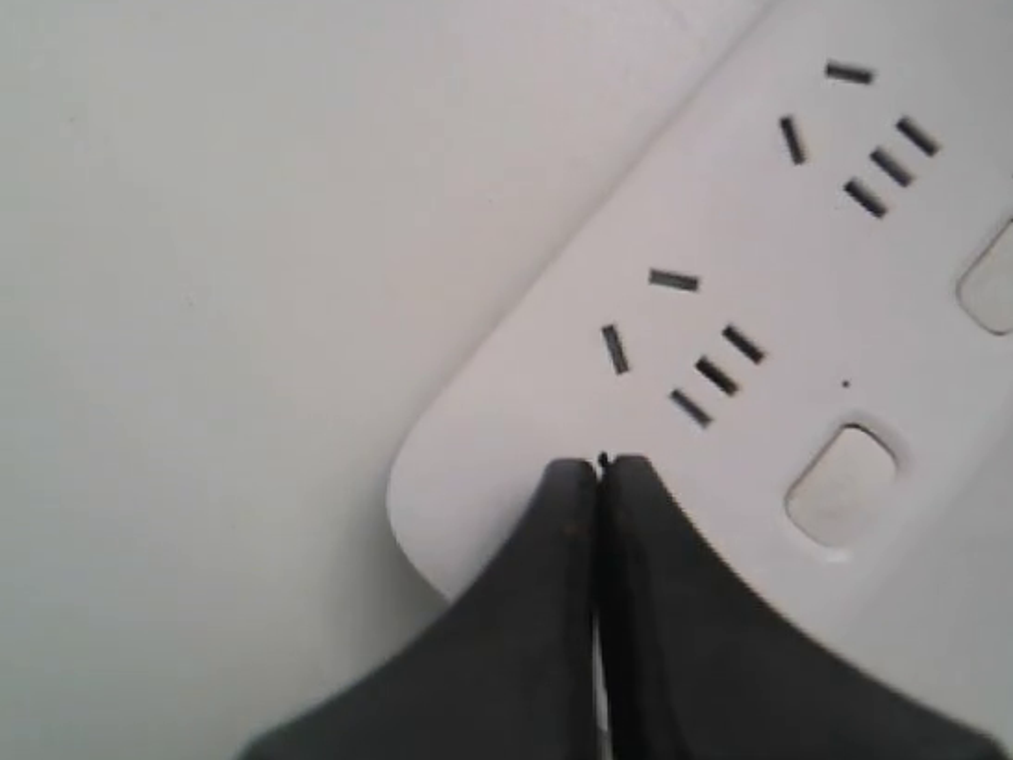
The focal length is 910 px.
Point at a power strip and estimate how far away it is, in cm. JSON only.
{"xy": [923, 175], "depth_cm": 13.7}
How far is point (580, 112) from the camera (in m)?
0.157
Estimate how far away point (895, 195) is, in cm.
13.7
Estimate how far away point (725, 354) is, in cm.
13.3
